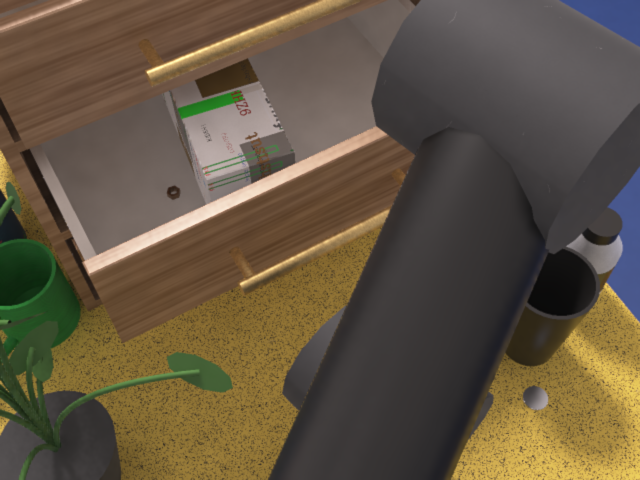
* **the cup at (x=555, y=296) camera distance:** 67.3 centimetres
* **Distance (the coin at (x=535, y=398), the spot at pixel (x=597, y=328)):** 9.3 centimetres
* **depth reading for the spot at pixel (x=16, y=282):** 71.6 centimetres
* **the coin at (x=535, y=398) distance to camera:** 67.0 centimetres
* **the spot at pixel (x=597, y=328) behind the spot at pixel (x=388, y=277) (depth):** 40.0 centimetres
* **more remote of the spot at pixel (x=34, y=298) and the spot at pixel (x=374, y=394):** the spot at pixel (x=34, y=298)
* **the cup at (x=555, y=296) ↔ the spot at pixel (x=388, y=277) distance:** 40.5 centimetres
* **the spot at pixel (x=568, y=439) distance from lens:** 65.3 centimetres
